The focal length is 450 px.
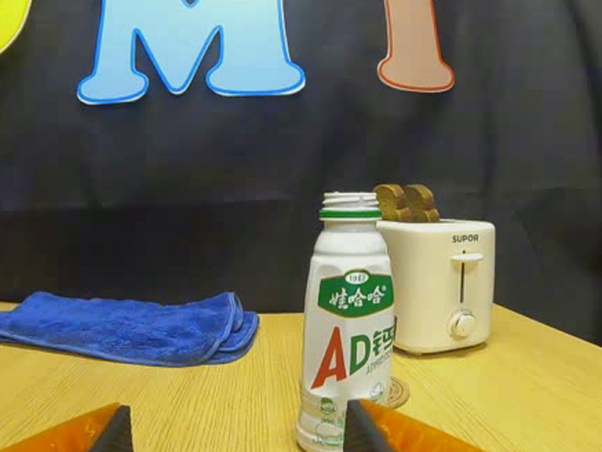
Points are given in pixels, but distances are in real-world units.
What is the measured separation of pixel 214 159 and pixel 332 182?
0.594ft

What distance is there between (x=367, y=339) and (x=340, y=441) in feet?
0.277

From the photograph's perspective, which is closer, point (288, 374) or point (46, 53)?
point (288, 374)

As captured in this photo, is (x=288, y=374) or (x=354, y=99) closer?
(x=288, y=374)

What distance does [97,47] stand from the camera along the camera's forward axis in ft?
1.910

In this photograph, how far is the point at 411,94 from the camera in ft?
2.232

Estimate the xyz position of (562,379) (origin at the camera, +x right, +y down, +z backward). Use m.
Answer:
(0.271, 0.173, -0.367)

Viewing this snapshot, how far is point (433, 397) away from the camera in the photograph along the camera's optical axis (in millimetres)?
362

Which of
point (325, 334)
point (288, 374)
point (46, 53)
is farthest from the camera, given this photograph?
point (46, 53)

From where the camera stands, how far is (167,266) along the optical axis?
63.4 centimetres

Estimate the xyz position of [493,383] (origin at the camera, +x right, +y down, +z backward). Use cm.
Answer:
(19.4, 17.2, -38.0)

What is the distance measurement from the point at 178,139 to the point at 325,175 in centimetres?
22.7

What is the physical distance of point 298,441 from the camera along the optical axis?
0.277 metres

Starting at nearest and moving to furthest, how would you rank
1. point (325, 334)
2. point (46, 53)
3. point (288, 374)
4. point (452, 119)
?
point (325, 334) < point (288, 374) < point (46, 53) < point (452, 119)

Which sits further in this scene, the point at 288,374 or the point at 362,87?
the point at 362,87

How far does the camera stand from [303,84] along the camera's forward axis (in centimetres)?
64.2

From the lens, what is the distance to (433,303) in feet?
1.493

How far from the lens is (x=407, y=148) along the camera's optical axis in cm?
68.4

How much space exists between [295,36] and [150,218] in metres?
0.391

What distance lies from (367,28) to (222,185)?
380mm

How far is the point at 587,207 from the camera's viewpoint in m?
0.690

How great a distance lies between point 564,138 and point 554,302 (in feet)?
1.090

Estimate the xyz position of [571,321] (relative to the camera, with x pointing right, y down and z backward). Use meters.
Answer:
(0.512, 0.199, -0.700)
